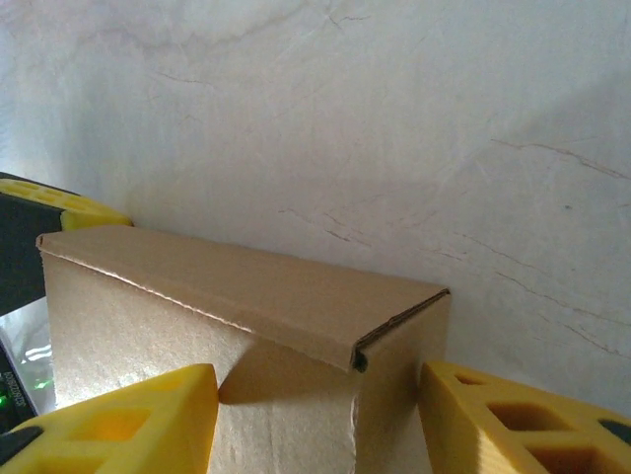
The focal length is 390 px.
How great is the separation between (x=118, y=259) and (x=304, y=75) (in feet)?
0.288

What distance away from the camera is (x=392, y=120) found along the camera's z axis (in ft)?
0.367

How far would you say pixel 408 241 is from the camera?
4.47 inches

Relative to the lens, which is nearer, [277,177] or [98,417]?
[98,417]

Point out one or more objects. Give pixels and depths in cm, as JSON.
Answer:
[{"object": "paper box", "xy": [246, 296], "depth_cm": 9.9}]

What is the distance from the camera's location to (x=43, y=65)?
0.260 m

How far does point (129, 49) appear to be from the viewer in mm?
193

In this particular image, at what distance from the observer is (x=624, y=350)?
0.085 metres

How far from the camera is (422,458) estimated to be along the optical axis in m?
0.108

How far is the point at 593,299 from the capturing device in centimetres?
8.7

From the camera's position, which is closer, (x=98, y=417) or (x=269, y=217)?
(x=98, y=417)

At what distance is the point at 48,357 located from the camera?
326 mm

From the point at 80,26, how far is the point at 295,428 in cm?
25.1

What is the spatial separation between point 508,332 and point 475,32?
0.076 m

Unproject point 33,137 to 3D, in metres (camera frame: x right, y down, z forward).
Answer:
(-0.209, -0.076, 0.288)

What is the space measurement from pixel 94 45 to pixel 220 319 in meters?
0.201

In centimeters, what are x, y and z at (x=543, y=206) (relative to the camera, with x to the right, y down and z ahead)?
(5.5, -0.7, 9.1)

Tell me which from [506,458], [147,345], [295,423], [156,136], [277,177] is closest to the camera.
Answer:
[506,458]
